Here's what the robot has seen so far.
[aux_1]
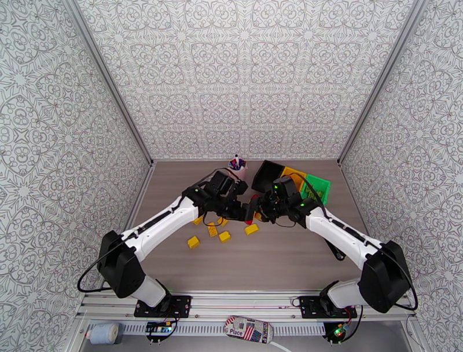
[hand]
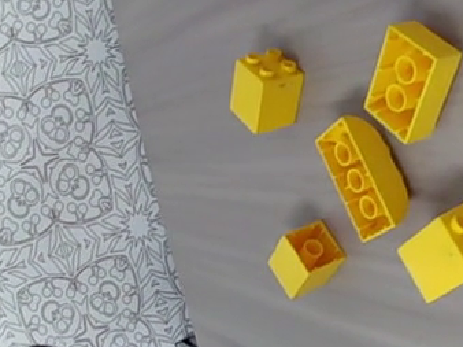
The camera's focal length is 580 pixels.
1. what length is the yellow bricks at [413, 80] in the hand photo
5.3 centimeters
